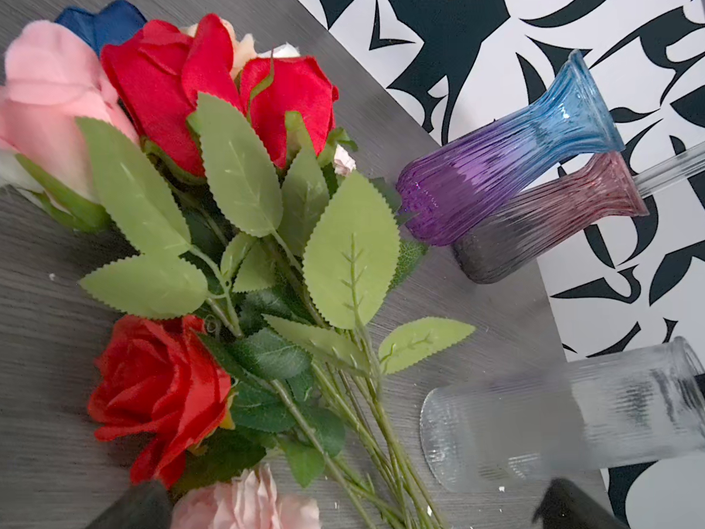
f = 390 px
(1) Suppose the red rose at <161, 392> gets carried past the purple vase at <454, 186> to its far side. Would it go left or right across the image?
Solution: right
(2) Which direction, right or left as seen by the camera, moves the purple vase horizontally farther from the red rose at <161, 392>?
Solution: right
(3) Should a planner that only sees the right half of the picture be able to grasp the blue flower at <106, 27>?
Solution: no
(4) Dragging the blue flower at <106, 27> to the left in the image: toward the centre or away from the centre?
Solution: away from the centre
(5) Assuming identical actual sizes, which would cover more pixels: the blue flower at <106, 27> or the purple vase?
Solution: the blue flower
